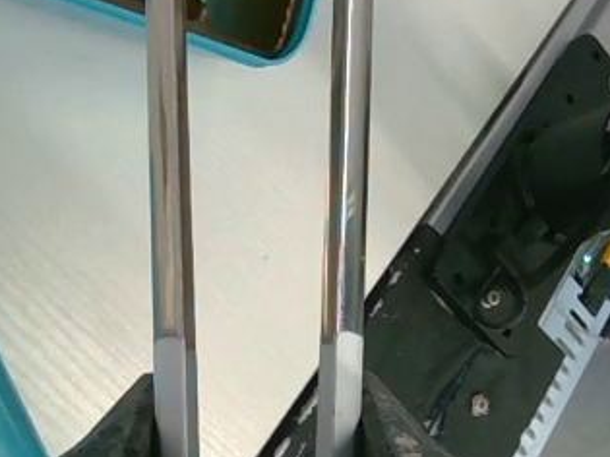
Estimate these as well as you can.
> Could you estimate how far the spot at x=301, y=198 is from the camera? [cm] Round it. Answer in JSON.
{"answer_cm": 39}
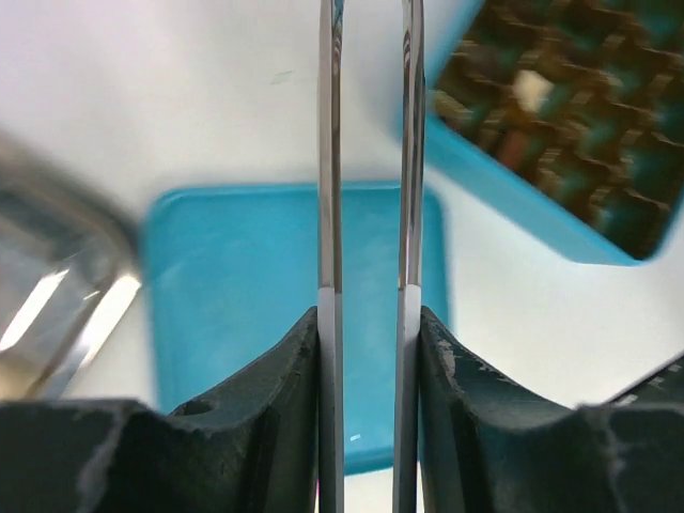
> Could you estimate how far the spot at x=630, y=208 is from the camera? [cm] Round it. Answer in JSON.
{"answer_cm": 29}
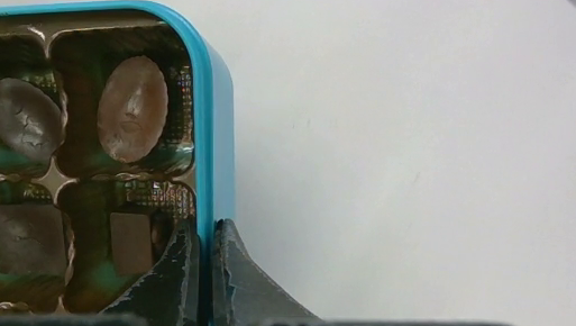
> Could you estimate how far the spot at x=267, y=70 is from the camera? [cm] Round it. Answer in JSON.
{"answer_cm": 34}
